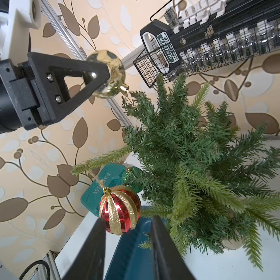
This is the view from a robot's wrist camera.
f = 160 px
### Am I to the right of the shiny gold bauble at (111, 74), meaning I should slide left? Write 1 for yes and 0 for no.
1

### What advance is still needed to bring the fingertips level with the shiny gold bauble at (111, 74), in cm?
15.3 centimetres forward.

